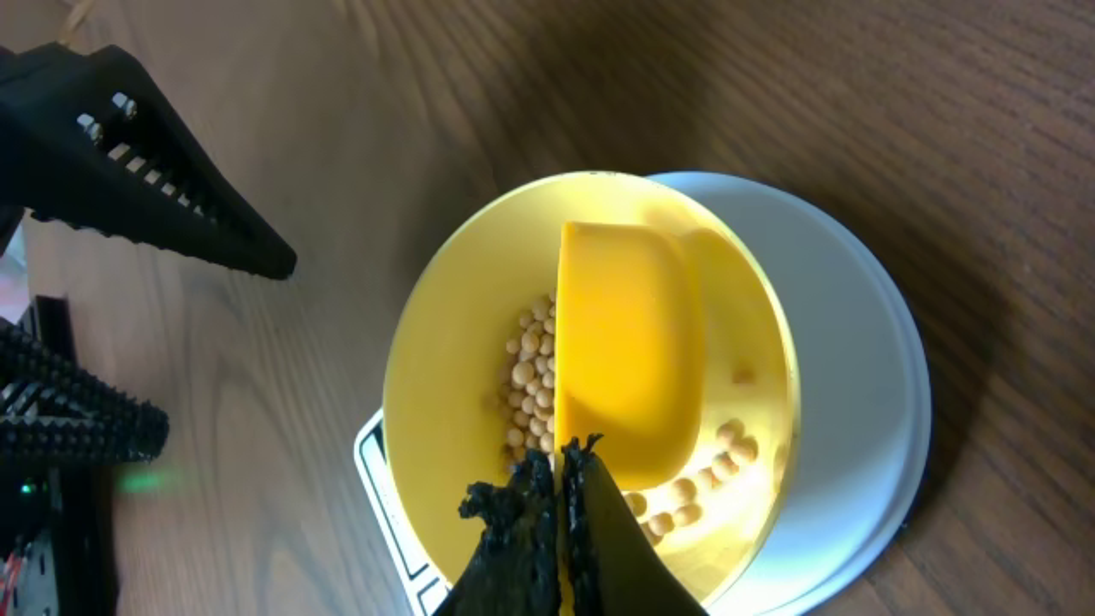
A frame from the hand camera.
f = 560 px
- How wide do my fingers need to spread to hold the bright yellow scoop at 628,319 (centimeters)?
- around 3.2 cm
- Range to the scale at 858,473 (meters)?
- around 0.144 m
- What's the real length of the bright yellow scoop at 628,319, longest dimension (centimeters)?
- around 5.6 cm
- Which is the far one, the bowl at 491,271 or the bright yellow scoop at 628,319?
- the bowl
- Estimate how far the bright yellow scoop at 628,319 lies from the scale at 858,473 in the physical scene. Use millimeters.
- around 81 mm
